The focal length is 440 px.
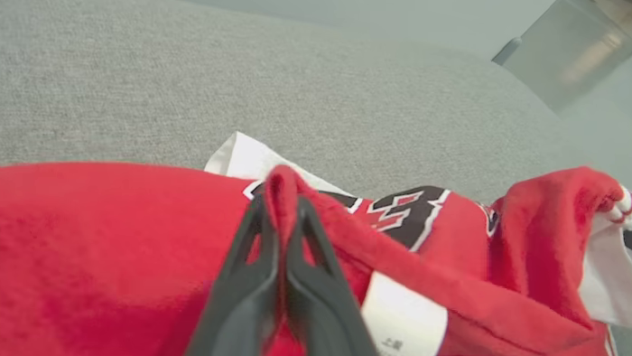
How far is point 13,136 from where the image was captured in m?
0.164

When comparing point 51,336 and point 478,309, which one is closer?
point 51,336

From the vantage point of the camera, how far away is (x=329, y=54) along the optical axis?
0.357 metres

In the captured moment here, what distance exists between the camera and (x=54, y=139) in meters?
0.173

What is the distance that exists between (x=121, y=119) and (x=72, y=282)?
0.101m

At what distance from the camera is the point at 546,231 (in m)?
0.212

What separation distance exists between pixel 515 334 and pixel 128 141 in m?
0.171

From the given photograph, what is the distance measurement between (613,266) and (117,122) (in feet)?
0.854

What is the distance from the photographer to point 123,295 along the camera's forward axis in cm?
12.1

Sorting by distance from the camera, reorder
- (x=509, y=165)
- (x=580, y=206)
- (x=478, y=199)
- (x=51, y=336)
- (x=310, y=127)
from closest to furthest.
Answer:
(x=51, y=336) → (x=580, y=206) → (x=310, y=127) → (x=478, y=199) → (x=509, y=165)

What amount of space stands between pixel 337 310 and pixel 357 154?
0.206 meters

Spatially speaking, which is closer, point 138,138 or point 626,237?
point 138,138

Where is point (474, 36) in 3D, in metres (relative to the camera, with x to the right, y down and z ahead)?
(0.368, -0.330, 1.083)

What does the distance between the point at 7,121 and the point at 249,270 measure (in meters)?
0.148

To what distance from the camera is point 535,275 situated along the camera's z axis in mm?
202

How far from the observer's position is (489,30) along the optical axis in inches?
42.67

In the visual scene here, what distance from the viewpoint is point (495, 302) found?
149 millimetres

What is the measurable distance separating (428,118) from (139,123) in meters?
0.235

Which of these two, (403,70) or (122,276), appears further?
(403,70)

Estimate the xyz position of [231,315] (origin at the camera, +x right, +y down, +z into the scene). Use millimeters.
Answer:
(-14, 22, 70)

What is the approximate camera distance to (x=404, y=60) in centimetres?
43.0

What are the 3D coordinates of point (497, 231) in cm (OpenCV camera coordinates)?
(8.6, 2.6, 22.2)

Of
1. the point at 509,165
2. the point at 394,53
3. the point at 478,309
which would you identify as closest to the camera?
the point at 478,309
